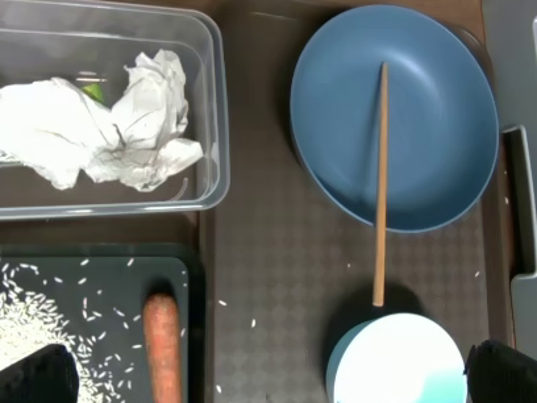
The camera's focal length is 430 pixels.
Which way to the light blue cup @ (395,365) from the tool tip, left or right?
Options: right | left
right
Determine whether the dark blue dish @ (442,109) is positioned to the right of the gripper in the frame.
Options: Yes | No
Yes
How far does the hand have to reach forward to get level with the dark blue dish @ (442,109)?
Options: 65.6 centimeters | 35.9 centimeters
35.9 centimeters
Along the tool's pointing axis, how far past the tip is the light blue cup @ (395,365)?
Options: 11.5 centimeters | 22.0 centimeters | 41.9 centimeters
22.0 centimeters
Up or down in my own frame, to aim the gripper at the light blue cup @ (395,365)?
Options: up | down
down
